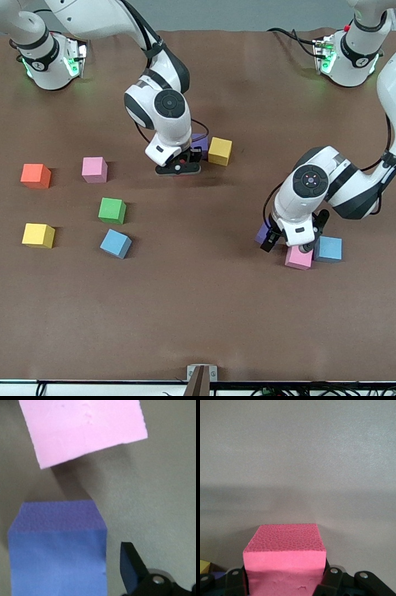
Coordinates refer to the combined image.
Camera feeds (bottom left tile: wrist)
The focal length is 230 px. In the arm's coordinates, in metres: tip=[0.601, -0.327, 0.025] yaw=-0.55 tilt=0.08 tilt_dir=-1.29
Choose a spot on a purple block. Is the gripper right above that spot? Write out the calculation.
Purple block: pixel (57, 554)
Going straight down, the gripper lands at: (53, 554)
Offset right in the picture ≈ 0.003 m
Offset up in the picture ≈ 0.016 m
Picture right, in the arm's axes = (cos(yaw), sin(yaw)) = (cos(-0.55), sin(-0.55)) = (0.853, -0.523)
Picture up, in the arm's axes = (-sin(yaw), cos(yaw)) = (0.523, 0.853)
Move = offset right · picture right + offset up · picture up = 0.003 · (0.853, -0.523) + 0.016 · (0.523, 0.853) = (0.011, 0.012) m
New position = tip + move = (0.601, -0.327) + (0.011, 0.012) = (0.612, -0.315) m
Distance to move = √(0.011² + 0.012²) = 0.016 m
Lined up (within 0.02 m)? 0.016 < 0.02, so yes
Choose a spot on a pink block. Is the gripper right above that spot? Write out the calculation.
Pink block: pixel (78, 403)
Going straight down, the gripper lands at: (53, 554)
Offset right in the picture ≈ 0.016 m
Offset up in the picture ≈ 0.102 m
Picture right, in the arm's axes = (cos(yaw), sin(yaw)) = (cos(-0.55), sin(-0.55)) = (0.853, -0.523)
Picture up, in the arm's axes = (-sin(yaw), cos(yaw)) = (0.523, 0.853)
Move = offset right · picture right + offset up · picture up = 0.016 · (0.853, -0.523) + 0.102 · (0.523, 0.853) = (0.067, 0.079) m
New position = tip + move = (0.601, -0.327) + (0.067, 0.079) = (0.668, -0.248) m
Distance to move = √(0.067² + 0.079²) = 0.104 m
Lined up (within 0.02 m)? 0.104 ≥ 0.02, so no
